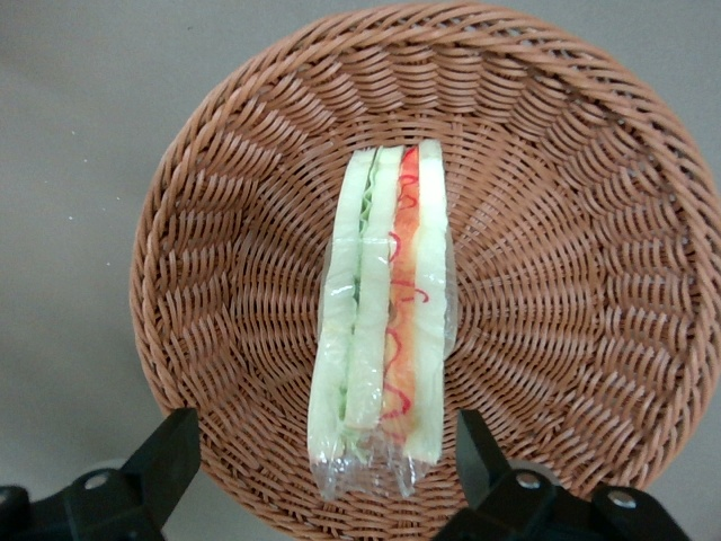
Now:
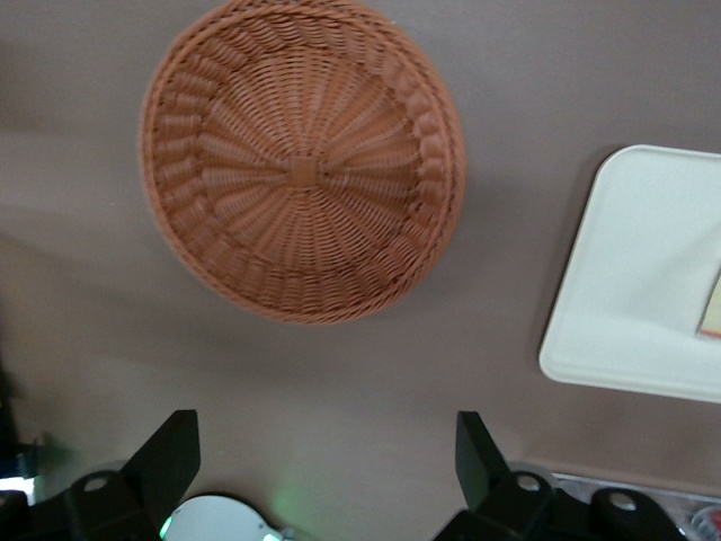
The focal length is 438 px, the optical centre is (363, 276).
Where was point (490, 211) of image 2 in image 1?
hidden
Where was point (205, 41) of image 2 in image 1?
[367, 48]
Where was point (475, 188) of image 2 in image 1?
hidden
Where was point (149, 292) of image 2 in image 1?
[66, 369]
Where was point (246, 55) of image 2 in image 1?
[407, 99]
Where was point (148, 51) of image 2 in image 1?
[244, 24]
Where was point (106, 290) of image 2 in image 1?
out of view
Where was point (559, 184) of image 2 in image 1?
out of view
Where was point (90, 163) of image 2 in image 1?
[65, 145]
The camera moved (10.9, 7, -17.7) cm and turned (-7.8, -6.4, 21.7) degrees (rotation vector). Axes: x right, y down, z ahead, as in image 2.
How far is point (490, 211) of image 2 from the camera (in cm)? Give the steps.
Same point in image 1: hidden, so can't triangulate
Estimated depth ≈ 44.3 cm
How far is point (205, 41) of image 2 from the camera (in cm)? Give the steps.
Same point in image 1: (367, 48)
Lens distortion: small
With the camera's turn undone = (367, 48) rotated by (7.8, 6.4, -21.7) degrees = (314, -25)
Parallax in x = 314 − 205 = 109 px
Pixels from centre = 314 − 363 = -49 px
Depth = (focal length × move right − pixels from centre × move ahead) / parallax = (438 × 10.9 − (-49) × (-17.7)) / 109 = (4774.2 − 867.3) / 109 = 3906.9 / 109 = 35.8 cm
